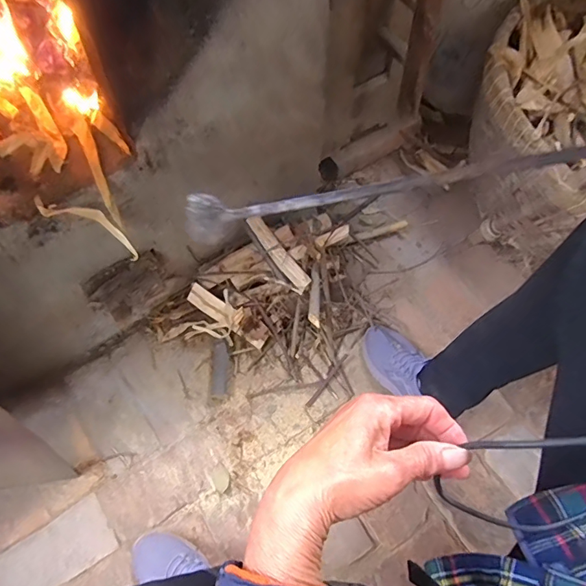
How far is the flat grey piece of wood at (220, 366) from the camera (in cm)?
87.1
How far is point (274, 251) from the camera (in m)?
0.827
